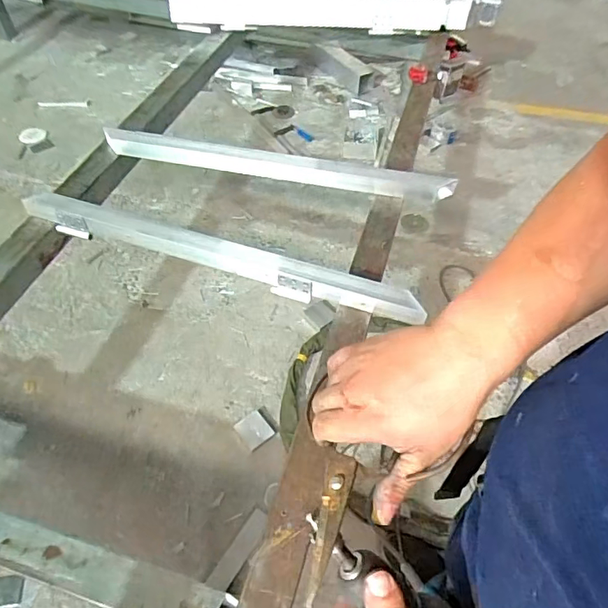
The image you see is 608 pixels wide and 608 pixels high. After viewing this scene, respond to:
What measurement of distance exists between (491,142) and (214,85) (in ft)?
4.910

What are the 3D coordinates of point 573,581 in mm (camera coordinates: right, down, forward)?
(125, 128, 222)

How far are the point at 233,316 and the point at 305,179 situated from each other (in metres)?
0.523

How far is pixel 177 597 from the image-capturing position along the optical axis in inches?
31.55

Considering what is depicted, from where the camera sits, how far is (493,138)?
8.340 ft

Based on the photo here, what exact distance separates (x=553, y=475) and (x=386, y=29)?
2348mm

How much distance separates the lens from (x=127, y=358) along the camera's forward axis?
152.1cm

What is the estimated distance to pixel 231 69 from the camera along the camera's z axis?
2625 millimetres

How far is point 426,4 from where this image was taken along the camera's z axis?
213.7 cm

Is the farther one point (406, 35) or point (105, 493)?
point (406, 35)

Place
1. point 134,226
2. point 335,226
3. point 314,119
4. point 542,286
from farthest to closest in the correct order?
point 314,119, point 335,226, point 134,226, point 542,286

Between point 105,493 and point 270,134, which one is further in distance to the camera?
point 270,134

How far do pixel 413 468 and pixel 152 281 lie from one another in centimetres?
155.8

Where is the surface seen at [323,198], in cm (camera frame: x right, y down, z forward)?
(8.4, -44.4, 202.0)

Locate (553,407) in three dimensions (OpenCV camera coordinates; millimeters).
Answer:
(151, 62, 289)

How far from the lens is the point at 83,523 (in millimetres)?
1196

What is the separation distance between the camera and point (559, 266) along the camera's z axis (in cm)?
32.2

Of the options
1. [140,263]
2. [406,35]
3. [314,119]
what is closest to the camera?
[140,263]

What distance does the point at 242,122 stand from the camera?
2383mm

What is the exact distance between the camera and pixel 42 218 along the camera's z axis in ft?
3.979

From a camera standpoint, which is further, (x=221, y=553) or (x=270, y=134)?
(x=270, y=134)

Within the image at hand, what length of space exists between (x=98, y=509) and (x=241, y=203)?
1.262 meters

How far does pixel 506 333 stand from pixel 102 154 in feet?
4.479
